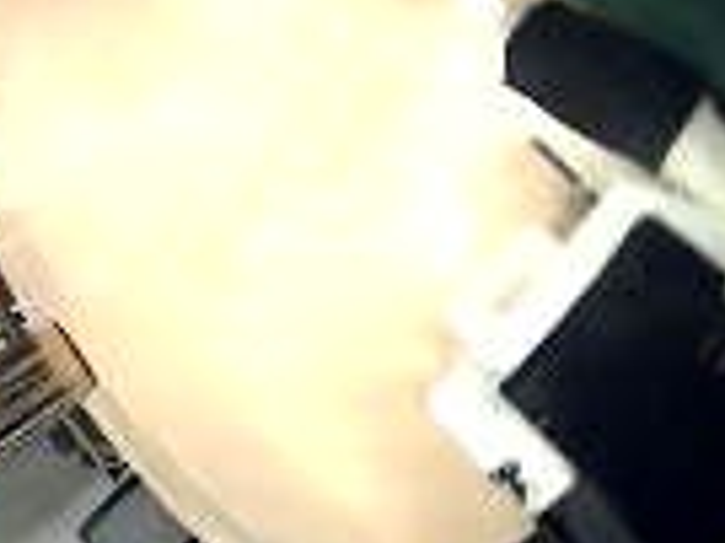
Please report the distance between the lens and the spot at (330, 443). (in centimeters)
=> 16.2 centimeters
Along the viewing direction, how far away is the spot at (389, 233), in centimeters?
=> 9.3 centimeters
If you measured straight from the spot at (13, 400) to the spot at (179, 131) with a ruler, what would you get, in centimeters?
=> 42.1 centimeters
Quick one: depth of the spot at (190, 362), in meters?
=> 0.202 meters
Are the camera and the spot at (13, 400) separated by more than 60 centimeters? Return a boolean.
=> false
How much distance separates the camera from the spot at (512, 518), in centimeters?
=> 12.8 centimeters
